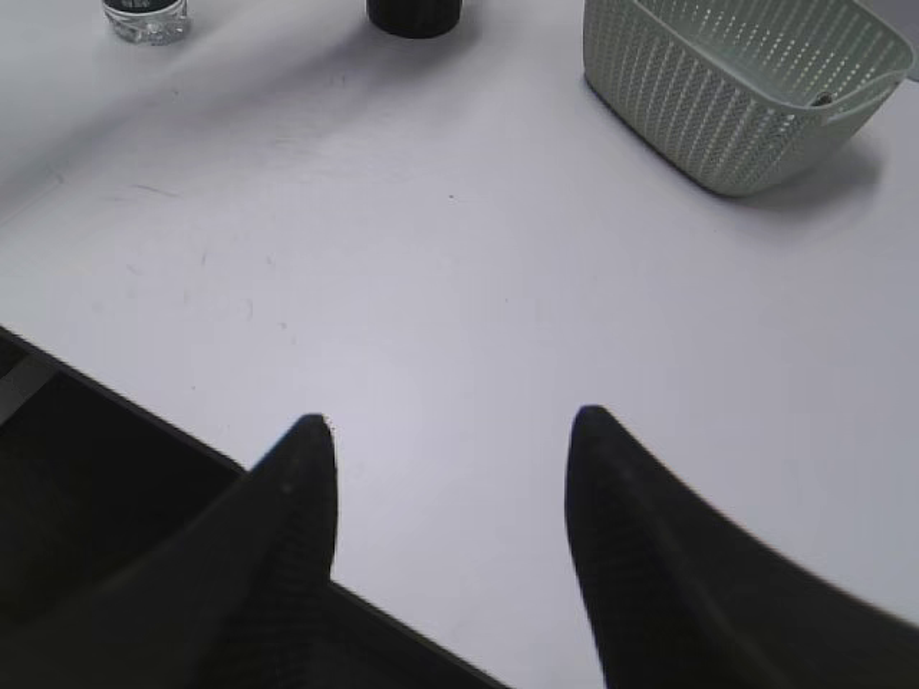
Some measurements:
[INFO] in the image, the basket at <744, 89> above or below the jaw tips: Above
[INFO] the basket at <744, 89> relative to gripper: Right: 0.178 meters, then up: 0.023 meters, then forward: 0.335 meters
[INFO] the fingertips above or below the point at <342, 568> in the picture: Above
